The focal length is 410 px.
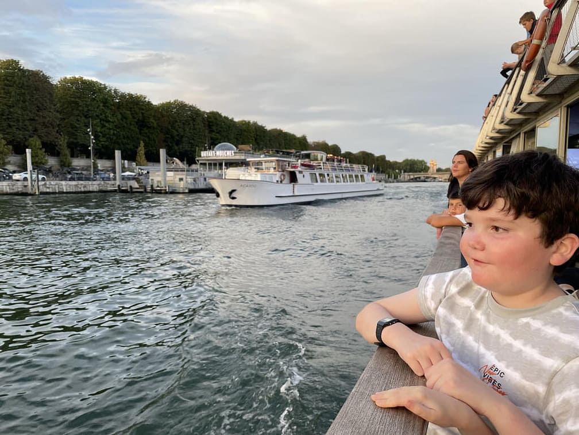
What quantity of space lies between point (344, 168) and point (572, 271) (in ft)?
140

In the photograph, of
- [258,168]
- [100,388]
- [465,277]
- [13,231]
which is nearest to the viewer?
[465,277]

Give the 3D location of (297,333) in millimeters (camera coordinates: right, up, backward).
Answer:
(96, -1437, -5109)

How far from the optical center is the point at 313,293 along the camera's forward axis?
22.9 feet

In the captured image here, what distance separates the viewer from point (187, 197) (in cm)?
3981

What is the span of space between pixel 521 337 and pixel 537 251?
252 millimetres

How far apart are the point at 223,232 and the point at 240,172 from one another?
708 inches

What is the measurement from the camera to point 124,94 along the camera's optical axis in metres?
62.9

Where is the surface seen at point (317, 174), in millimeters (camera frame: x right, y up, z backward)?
(2523, 3798, -36531)

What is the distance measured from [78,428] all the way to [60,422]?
0.23 metres

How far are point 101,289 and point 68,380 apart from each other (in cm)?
355

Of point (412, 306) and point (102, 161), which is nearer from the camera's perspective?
point (412, 306)

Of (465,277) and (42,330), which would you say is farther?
(42,330)

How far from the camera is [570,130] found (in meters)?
6.20

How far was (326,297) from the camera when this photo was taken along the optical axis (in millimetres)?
6715

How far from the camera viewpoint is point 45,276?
27.9ft

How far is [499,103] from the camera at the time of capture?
12.7m

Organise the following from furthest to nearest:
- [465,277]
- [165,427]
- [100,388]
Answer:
[100,388]
[165,427]
[465,277]

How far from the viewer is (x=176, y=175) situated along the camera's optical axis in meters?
48.3

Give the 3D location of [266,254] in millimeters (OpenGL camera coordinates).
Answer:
(-621, -989, -10984)

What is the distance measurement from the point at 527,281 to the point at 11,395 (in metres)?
4.57

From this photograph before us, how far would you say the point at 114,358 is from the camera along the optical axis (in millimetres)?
4648

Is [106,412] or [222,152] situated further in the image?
[222,152]
